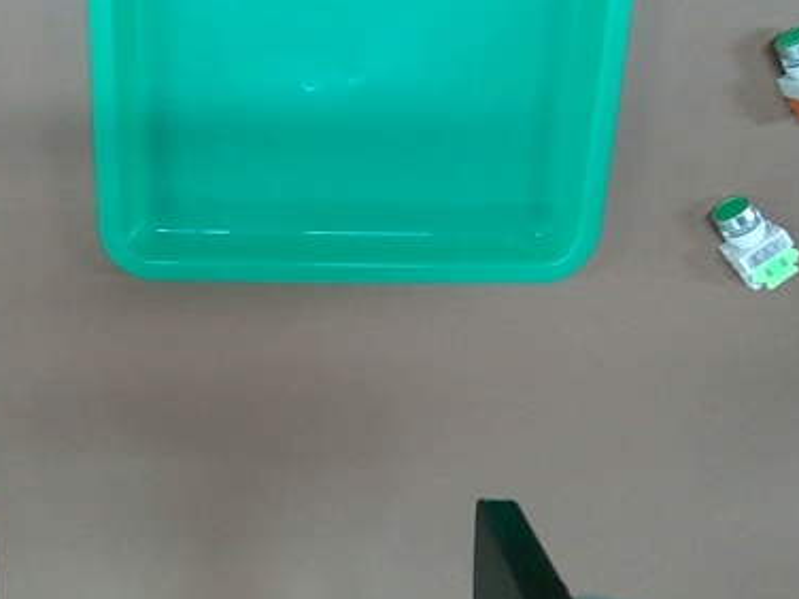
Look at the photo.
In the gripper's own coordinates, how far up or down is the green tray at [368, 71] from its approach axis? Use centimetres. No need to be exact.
You'd move 12 centimetres up.
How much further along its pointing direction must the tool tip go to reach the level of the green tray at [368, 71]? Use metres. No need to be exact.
Close to 0.39 metres.
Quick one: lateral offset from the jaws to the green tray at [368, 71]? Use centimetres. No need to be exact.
My estimate is 6 centimetres right.
